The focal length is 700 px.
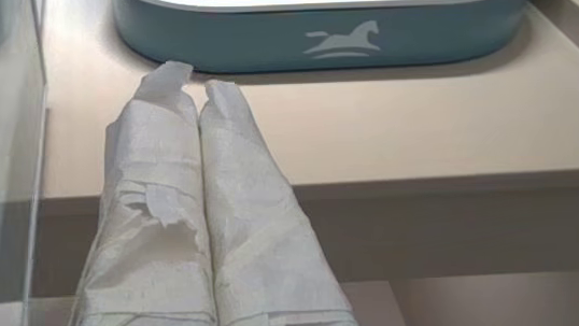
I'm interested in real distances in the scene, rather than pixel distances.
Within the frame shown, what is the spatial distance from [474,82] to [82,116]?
0.292 m

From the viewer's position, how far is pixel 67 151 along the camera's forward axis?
45.2 cm

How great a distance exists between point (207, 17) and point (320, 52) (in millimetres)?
91

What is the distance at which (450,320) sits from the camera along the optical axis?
879 mm

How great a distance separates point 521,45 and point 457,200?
18.1 cm

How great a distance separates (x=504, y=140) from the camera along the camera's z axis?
0.509 meters

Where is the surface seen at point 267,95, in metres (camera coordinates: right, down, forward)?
(-0.019, -0.050, 0.526)

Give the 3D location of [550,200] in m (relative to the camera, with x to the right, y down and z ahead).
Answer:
(0.168, 0.025, 0.513)

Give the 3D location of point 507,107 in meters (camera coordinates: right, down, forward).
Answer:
(0.149, -0.040, 0.539)

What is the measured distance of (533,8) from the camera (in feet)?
2.145

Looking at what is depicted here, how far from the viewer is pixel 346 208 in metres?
0.474

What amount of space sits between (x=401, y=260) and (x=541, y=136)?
125mm

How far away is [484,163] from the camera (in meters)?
0.488

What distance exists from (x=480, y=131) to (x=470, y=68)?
0.268ft

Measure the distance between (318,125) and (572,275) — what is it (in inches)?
11.62

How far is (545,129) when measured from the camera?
521mm

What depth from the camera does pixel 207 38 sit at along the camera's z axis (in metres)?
0.525

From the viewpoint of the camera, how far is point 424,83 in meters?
0.557
